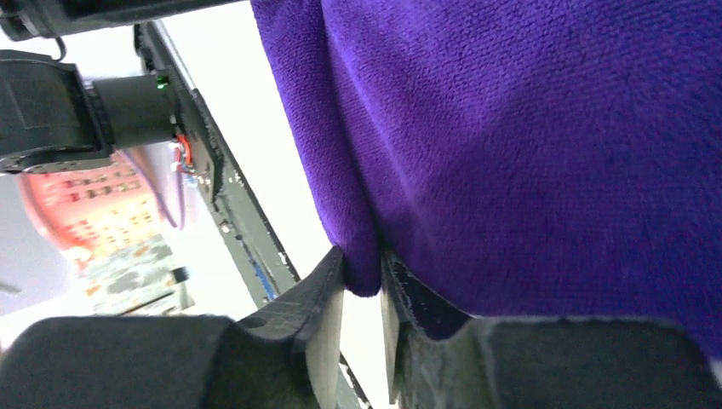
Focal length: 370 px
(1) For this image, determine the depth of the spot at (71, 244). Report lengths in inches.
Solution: 25.5
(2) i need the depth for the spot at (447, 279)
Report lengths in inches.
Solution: 4.7
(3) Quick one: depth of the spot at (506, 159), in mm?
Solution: 90
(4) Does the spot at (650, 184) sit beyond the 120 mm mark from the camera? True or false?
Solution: false
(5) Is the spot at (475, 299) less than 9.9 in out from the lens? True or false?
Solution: true
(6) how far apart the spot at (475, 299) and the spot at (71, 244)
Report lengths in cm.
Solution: 77.0
